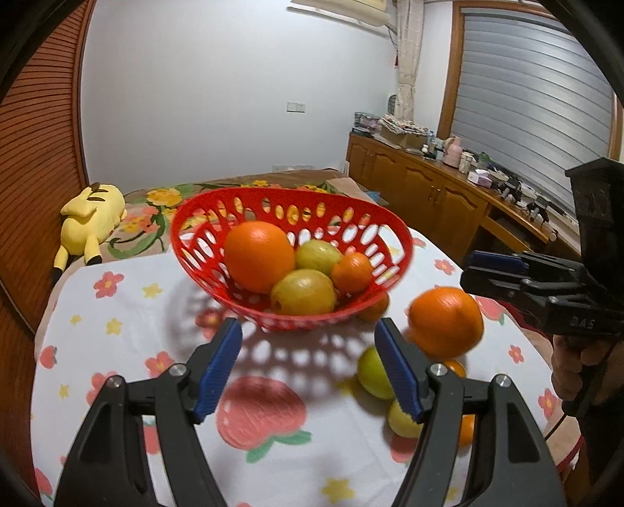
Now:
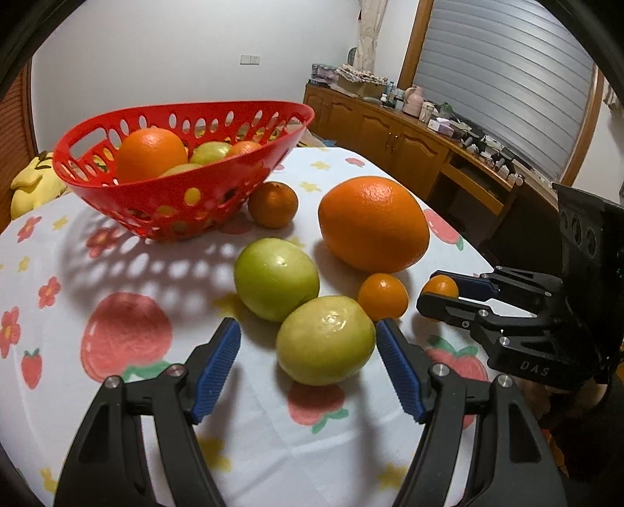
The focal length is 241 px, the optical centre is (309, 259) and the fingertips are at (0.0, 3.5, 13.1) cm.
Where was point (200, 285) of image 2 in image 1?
[323, 372]
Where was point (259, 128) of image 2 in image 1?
[351, 224]
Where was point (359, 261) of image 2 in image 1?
[437, 352]
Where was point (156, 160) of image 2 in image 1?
[269, 258]
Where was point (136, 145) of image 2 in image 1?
[247, 241]
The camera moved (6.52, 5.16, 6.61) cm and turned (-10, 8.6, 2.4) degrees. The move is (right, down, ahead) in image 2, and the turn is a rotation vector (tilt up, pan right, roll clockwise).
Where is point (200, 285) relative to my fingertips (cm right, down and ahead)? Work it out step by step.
Same point in image 1: (323, 372)
Lens distortion: too large to triangulate
Depth ~ 16.8 cm
Right of the camera ~ -8.2 cm
Down from the camera ~ 2.0 cm
From the fingertips = (right, down, depth) - fingertips = (-8.2, 2.0, 16.8) - (0.0, 3.5, 13.1) = (-8.2, -1.5, 3.7) cm
Between the fingers? no
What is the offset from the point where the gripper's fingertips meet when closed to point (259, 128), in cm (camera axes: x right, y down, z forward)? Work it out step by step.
Same point in image 1: (351, 224)
Lens distortion: too large to triangulate
Depth ~ 25.3 cm
Right of the camera ~ -5.9 cm
Down from the camera ~ -15.6 cm
From the fingertips = (right, down, depth) - fingertips = (-5.9, -15.6, 25.3) - (0.0, 3.5, 13.1) = (-5.9, -19.1, 12.2) cm
Between the fingers? no
